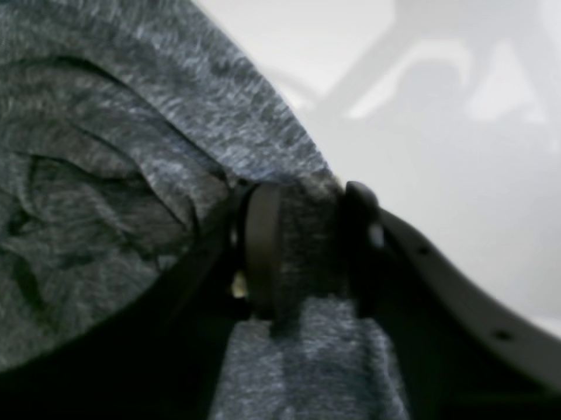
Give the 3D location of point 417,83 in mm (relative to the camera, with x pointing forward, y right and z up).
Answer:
(92, 41, 38)

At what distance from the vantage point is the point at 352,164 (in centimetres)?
9.9

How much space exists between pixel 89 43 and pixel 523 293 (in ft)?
0.529

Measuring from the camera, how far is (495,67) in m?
0.087

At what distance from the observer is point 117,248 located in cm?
10.6

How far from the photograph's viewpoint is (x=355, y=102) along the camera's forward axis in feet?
0.316

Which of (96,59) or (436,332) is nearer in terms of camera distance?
(436,332)

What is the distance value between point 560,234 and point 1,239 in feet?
0.608

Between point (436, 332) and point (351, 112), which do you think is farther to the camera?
point (351, 112)

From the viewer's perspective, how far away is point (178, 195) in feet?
0.321

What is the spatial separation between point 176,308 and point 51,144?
0.231 feet

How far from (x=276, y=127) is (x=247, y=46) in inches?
0.98

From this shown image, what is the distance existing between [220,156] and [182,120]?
1.4cm

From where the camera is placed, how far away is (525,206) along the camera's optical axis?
0.099m

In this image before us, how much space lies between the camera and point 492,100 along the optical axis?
9.0 centimetres

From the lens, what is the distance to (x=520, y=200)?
0.099 m

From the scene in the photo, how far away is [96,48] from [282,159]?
58 mm

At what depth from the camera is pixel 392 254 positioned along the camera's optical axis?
7.6 centimetres

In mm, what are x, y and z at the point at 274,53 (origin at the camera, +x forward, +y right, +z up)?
(96, -2, 47)

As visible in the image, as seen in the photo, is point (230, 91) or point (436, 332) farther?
point (230, 91)

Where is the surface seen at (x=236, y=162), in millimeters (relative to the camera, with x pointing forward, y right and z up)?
(95, -12, 14)
